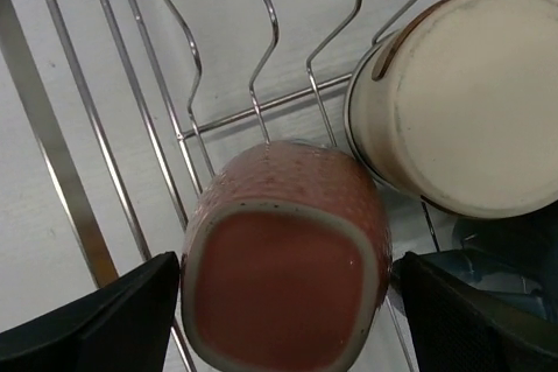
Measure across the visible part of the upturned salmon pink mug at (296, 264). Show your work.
Actual span ~ 5.4 cm
Endpoints: (183, 260), (389, 269)
Apparent span = sqrt((389 - 183)**2 + (269 - 260)**2) = 206 px
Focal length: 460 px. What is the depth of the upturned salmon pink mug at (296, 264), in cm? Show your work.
Depth = focal length * actual span / apparent span = 460 * 5.4 / 206 = 12.1 cm
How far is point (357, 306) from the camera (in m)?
0.12
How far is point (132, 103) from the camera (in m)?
0.25
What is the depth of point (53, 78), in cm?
24.9
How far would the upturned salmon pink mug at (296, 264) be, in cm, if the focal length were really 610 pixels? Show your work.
Depth = focal length * actual span / apparent span = 610 * 5.4 / 206 = 16.0 cm
